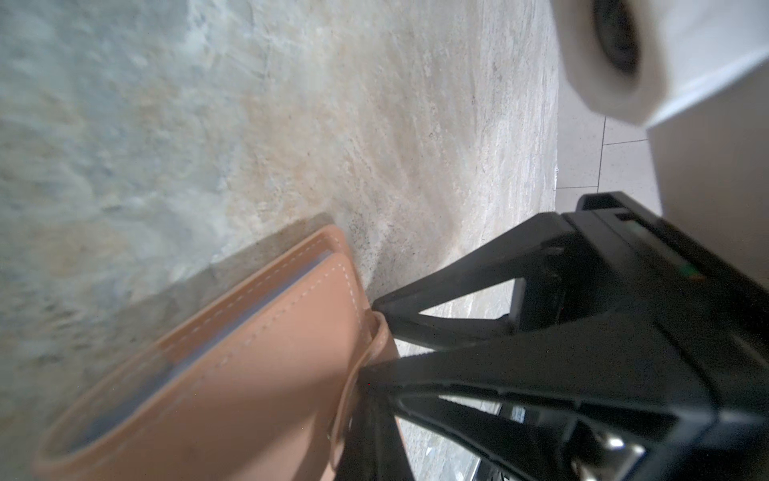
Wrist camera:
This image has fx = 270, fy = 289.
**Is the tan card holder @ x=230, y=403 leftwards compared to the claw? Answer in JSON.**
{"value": true}

